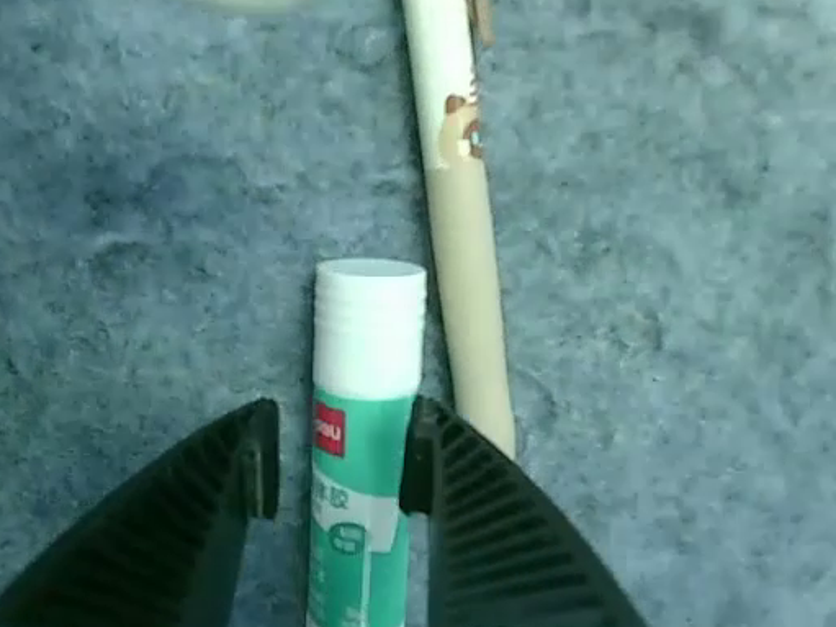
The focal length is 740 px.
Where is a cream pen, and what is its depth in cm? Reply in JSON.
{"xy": [460, 218], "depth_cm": 13.2}
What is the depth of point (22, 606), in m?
0.081
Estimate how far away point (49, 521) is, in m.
0.155
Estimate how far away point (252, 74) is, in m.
0.137
